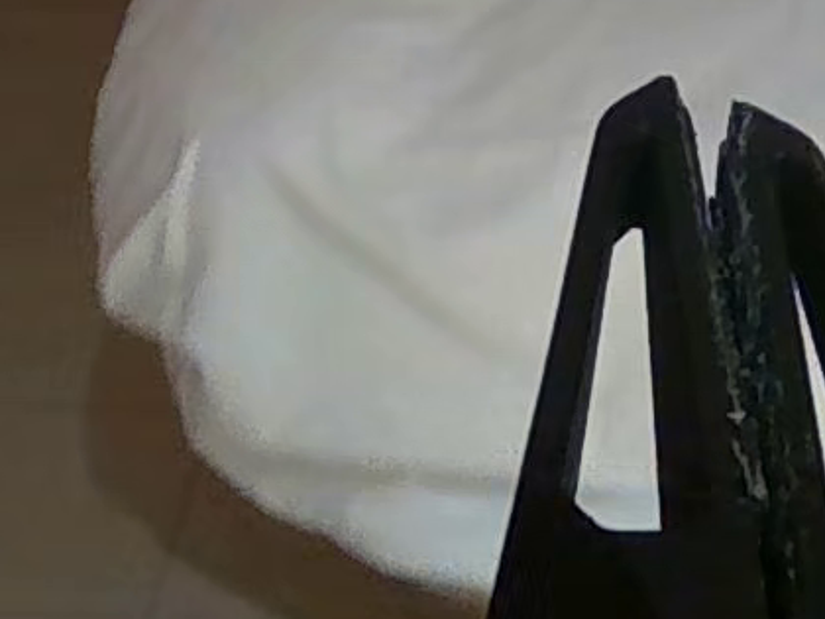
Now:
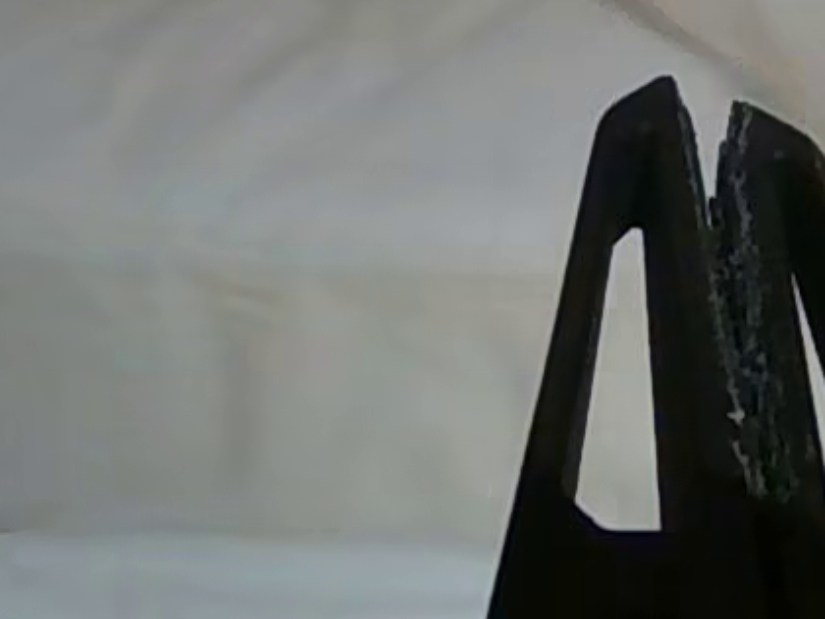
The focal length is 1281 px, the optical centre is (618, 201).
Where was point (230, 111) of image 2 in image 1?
out of view
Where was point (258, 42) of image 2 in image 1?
out of view
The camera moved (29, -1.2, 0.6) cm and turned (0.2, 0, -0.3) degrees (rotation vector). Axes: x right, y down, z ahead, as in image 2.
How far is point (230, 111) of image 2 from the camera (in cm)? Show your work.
Same point in image 1: out of view, so can't triangulate
Depth ≈ 48.1 cm
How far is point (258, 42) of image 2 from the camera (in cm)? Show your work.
Same point in image 1: out of view, so can't triangulate
Depth ≈ 50.0 cm
